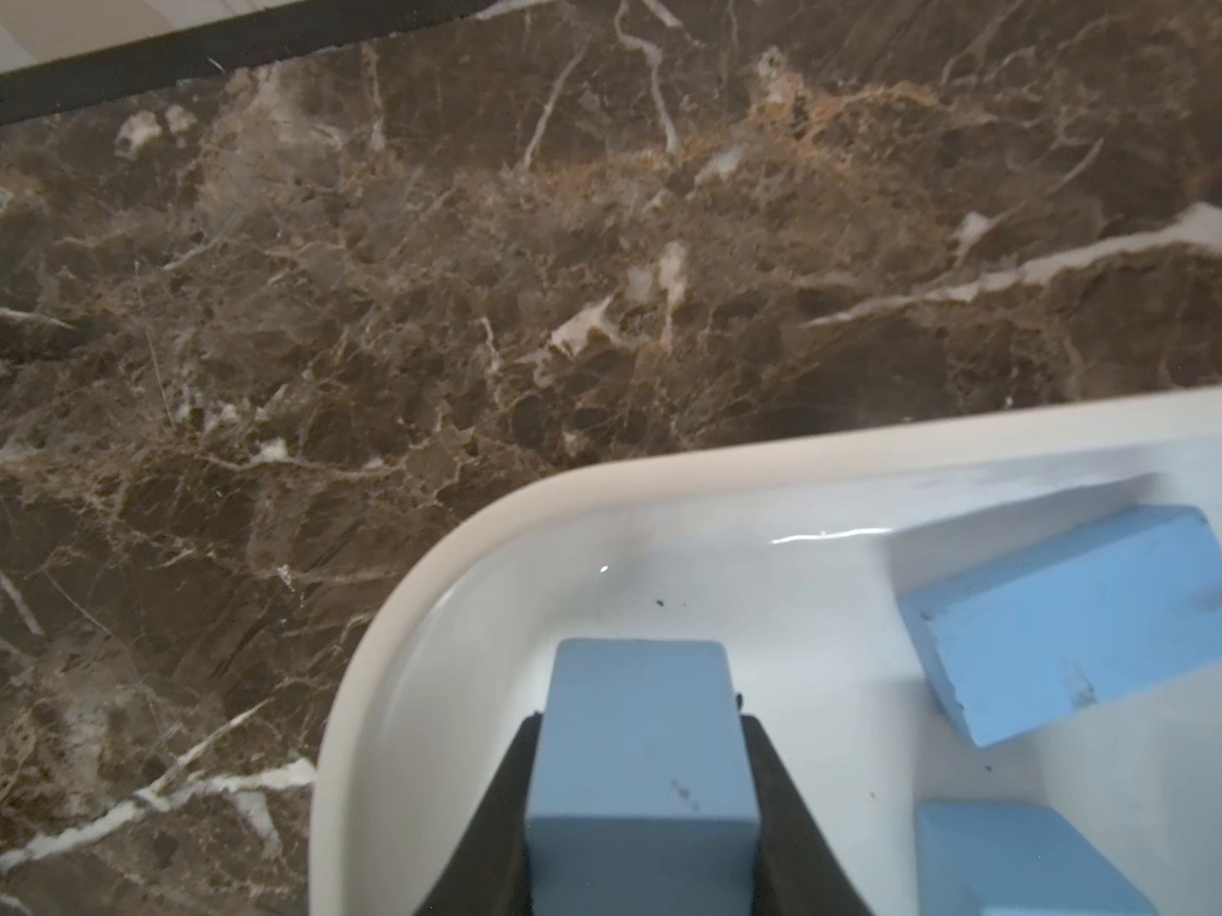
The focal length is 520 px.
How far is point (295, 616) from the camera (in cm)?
14.6
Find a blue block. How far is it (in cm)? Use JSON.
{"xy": [641, 802], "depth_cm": 6.5}
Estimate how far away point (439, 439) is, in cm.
14.5
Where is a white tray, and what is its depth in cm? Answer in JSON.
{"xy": [765, 547], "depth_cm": 12.7}
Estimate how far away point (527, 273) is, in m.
0.146
